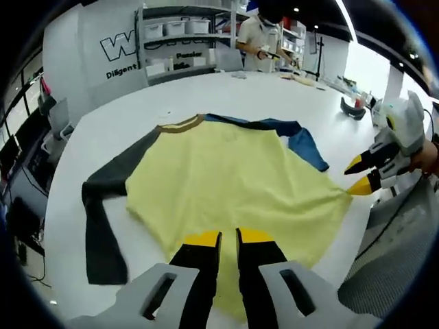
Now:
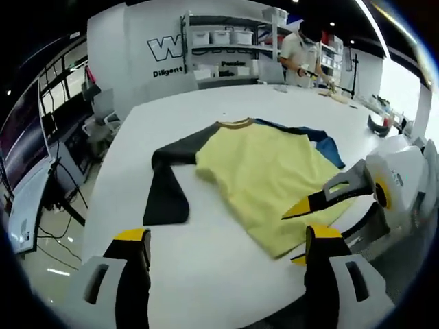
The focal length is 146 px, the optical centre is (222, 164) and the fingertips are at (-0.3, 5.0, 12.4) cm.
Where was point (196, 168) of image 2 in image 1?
[126, 205]
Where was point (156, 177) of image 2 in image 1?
[87, 220]
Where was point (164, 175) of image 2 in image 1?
[93, 218]
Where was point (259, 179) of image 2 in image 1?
[210, 210]
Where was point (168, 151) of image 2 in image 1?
[98, 178]
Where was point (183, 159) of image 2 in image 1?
[113, 190]
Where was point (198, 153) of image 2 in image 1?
[128, 180]
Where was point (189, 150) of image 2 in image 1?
[122, 174]
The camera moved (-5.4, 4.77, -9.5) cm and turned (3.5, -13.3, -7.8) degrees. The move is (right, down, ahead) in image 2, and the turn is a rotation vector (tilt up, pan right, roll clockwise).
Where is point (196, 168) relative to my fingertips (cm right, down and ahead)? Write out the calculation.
Match in image 1: (126, 205)
Lens distortion: too large to triangulate
Estimated depth ~ 30.1 cm
Right of the camera ~ -5.5 cm
Down from the camera ~ 0.9 cm
From the fingertips = (right, down, depth) - fingertips = (-5.5, 0.9, 30.1) - (-0.3, 5.0, 12.4) = (-5.2, -4.1, 17.7) cm
Between the fingers? no
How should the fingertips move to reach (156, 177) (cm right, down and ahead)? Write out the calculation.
Match in image 1: (87, 220)
Lens distortion: too large to triangulate
Estimated depth ~ 29.6 cm
Right of the camera ~ -14.7 cm
Down from the camera ~ 2.8 cm
From the fingertips = (right, down, depth) - fingertips = (-14.7, 2.8, 29.6) - (-0.3, 5.0, 12.4) = (-14.4, -2.2, 17.2) cm
Between the fingers? no
